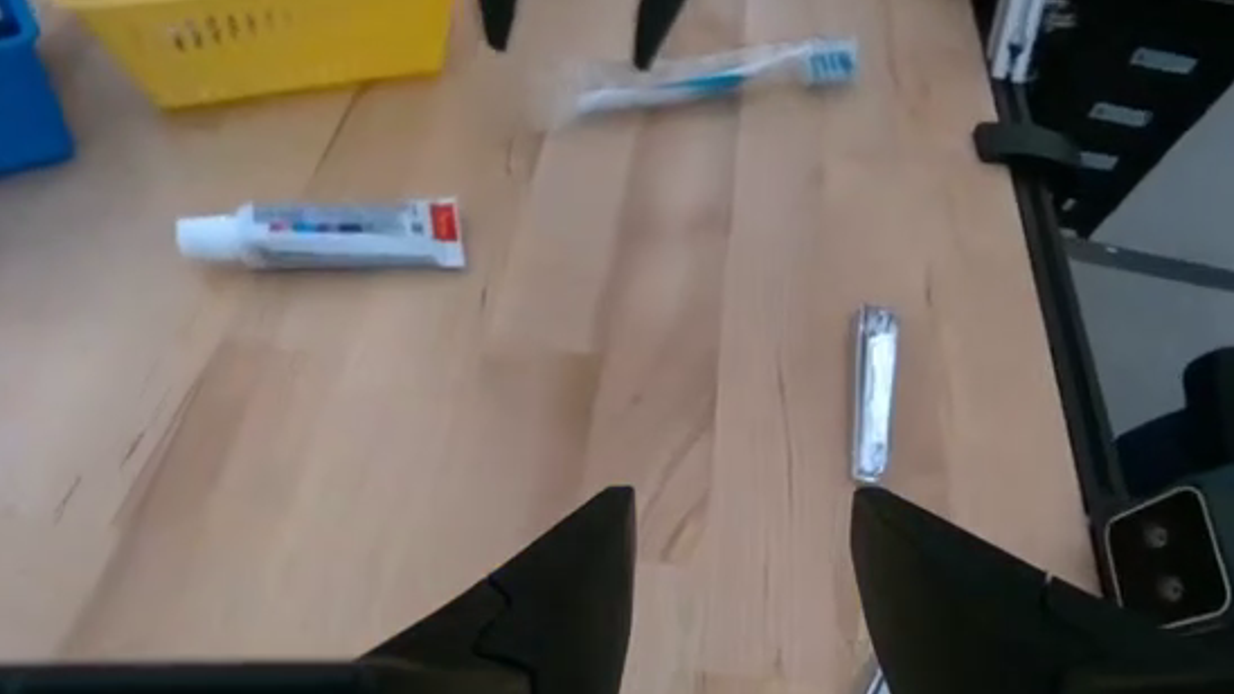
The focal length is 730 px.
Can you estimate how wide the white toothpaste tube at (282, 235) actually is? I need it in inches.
1.0 in.

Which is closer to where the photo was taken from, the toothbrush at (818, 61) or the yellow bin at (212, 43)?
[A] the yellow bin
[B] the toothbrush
[A]

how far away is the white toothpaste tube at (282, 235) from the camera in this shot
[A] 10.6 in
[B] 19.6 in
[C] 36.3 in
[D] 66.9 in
[A]

